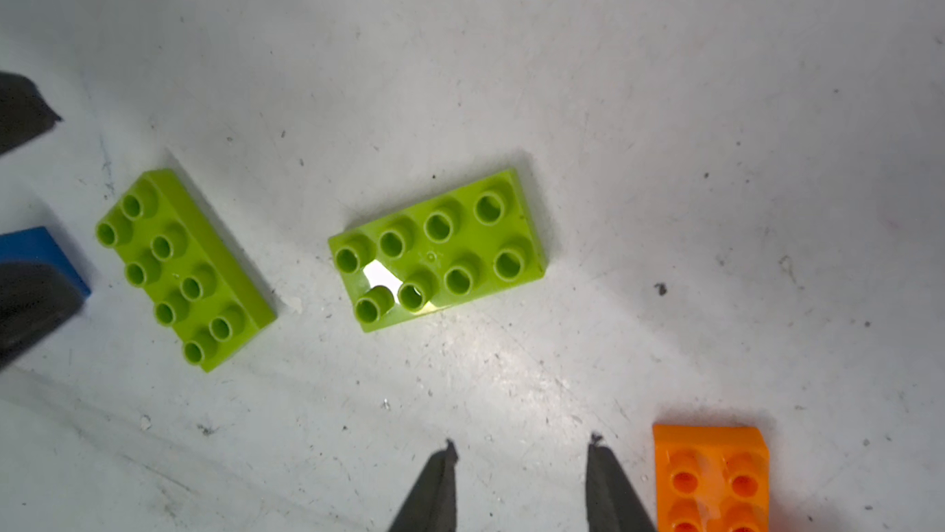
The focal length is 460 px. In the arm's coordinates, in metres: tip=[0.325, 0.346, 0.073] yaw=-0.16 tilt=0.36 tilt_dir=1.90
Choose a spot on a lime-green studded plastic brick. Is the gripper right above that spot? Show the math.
Lime-green studded plastic brick: at (158, 233)
Spot straight below the gripper: (556, 355)
Offset right in the picture ≈ -0.138 m
Offset up in the picture ≈ 0.033 m
Picture right, in the arm's axes = (cos(yaw), sin(yaw)) = (cos(-0.16), sin(-0.16)) = (0.987, -0.159)
Picture up, in the arm's axes = (-sin(yaw), cos(yaw)) = (0.159, 0.987)
Move = offset right · picture right + offset up · picture up = -0.138 · (0.987, -0.159) + 0.033 · (0.159, 0.987) = (-0.131, 0.055) m
Target = tip + move = (0.325, 0.346) + (-0.131, 0.055) = (0.194, 0.401) m
Distance to move = √((-0.131)² + 0.055²) = 0.142 m
Lined up (within 0.02 m)? 0.142 ≥ 0.02, so no
